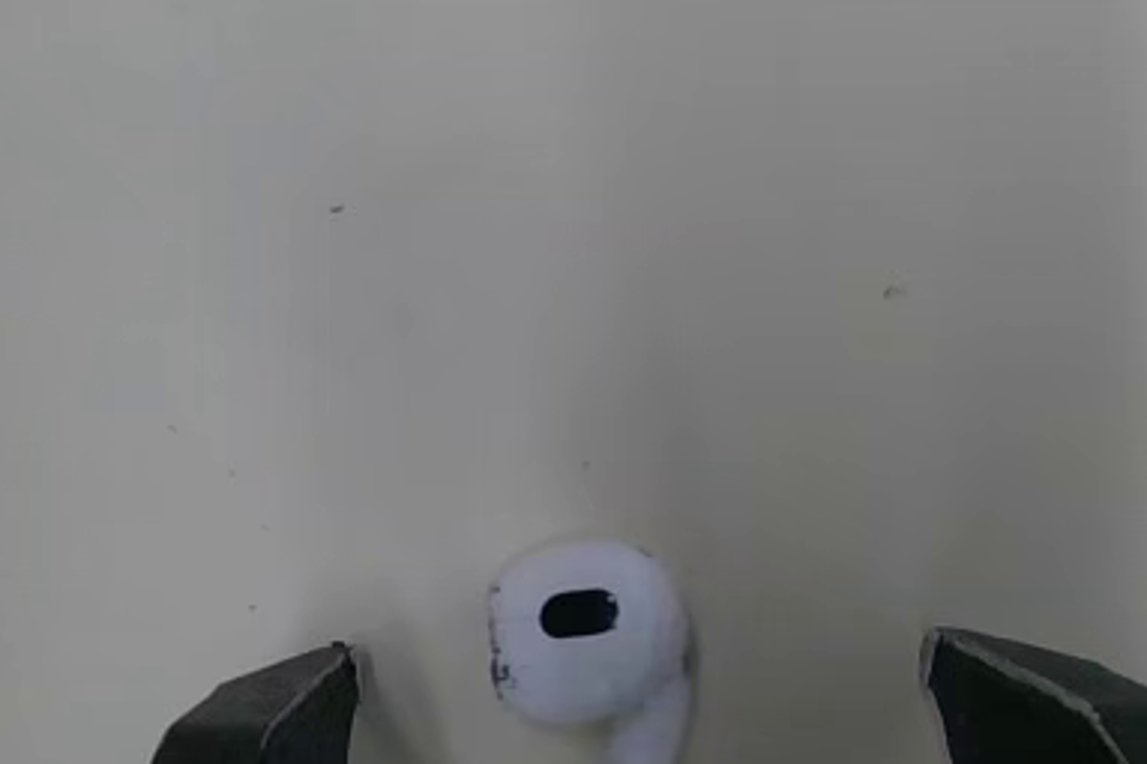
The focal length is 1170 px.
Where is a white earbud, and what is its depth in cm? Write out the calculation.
Location: (585, 615)
Edges: (525, 716), (687, 716)
Size in pixels = 687 - 525 = 162 px
True size ≈ 1.4 cm
Depth = focal length · true size / size in pixels = 1170 · 1.4 / 162 = 10.1 cm
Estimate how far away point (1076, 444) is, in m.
0.102
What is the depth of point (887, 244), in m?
0.101
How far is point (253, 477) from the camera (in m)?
0.102
